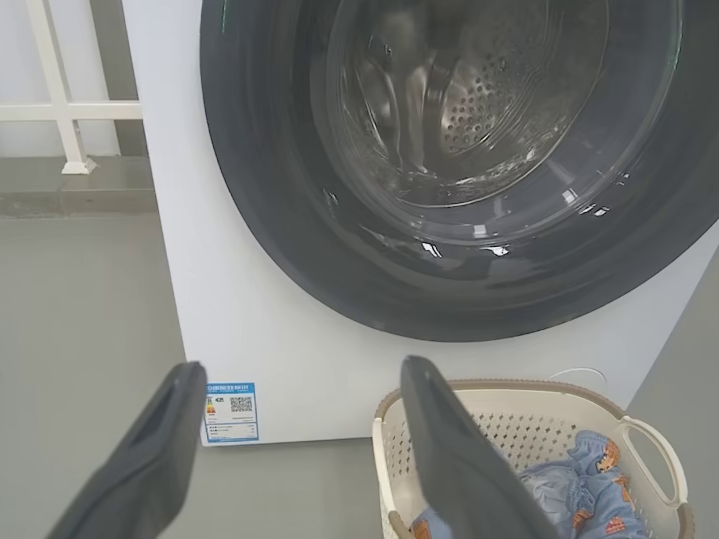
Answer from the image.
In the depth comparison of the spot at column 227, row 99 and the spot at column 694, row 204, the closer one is the spot at column 227, row 99.
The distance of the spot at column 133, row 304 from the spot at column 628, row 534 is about 0.786 meters.
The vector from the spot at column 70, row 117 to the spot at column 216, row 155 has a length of 0.826 meters.
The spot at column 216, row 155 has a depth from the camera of 0.395 meters.
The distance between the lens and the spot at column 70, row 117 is 1.010 meters.
